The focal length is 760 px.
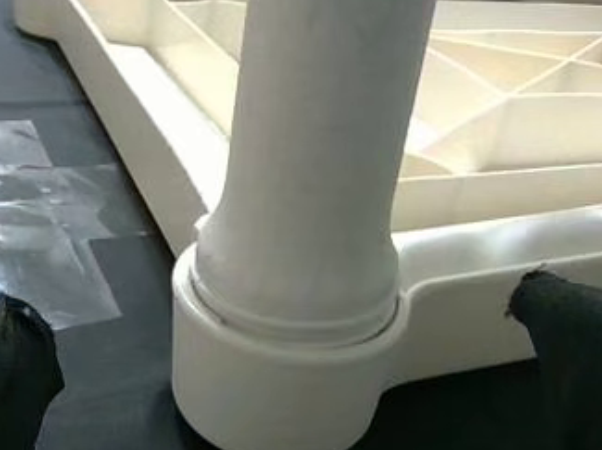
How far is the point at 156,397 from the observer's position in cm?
17.9

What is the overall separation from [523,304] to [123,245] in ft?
0.503

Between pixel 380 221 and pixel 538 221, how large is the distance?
0.060 meters

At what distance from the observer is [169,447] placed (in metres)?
0.166

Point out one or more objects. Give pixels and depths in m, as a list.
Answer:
- socket [284, 386]: 0.149 m

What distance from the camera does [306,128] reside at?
135mm

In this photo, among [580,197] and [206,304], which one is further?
[580,197]

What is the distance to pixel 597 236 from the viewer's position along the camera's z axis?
18.6 cm

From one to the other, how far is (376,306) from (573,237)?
63mm

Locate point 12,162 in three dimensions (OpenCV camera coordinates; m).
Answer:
(-0.108, -0.024, 0.270)

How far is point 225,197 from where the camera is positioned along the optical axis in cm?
15.4

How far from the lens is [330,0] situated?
0.127m

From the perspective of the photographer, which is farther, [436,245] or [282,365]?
[436,245]

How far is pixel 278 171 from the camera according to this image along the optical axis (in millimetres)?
143

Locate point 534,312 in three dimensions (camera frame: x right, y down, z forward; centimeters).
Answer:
(3.1, 1.2, 10.3)

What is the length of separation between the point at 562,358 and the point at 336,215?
57mm

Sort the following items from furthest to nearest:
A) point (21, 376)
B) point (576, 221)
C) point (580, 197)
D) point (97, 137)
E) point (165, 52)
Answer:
point (165, 52)
point (97, 137)
point (580, 197)
point (576, 221)
point (21, 376)

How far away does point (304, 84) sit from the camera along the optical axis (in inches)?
5.11
